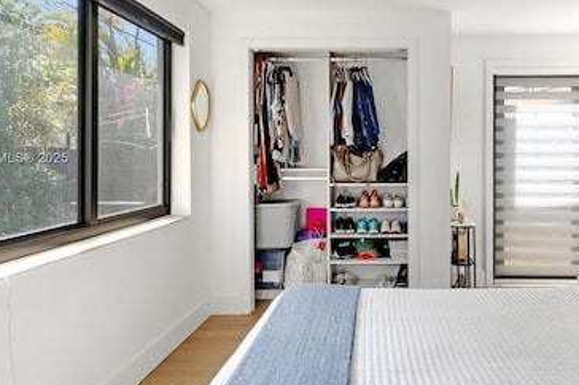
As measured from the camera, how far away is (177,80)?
11.2 feet

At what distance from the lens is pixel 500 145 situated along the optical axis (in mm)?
4123

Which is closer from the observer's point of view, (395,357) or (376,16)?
(395,357)

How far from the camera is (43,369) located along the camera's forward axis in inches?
81.2

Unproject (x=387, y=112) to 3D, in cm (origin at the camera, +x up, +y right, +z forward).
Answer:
(71, 86, 399)

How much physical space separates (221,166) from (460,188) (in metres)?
2.14

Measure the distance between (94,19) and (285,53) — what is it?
1.77 m

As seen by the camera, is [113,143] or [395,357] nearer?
[395,357]

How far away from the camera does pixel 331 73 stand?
3888mm

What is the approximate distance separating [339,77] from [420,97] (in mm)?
767

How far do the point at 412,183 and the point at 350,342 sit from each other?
2155 millimetres

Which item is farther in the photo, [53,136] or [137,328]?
[137,328]

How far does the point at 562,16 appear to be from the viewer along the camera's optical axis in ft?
10.8

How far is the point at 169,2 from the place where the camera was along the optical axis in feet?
10.0

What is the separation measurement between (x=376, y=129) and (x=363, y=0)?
3.46 feet

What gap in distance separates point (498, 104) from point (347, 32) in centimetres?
167

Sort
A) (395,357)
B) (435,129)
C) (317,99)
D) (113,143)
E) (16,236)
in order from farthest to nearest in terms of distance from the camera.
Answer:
(317,99)
(435,129)
(113,143)
(16,236)
(395,357)

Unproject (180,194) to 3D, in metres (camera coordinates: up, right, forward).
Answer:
(0.00, -0.73, 3.46)

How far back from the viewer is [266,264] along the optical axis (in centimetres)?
404

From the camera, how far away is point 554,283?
4070 millimetres

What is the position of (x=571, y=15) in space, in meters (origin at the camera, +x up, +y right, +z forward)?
(1.37, 2.18, 3.23)

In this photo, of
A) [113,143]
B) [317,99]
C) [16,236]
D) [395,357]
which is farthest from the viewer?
[317,99]

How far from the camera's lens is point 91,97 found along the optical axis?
249cm
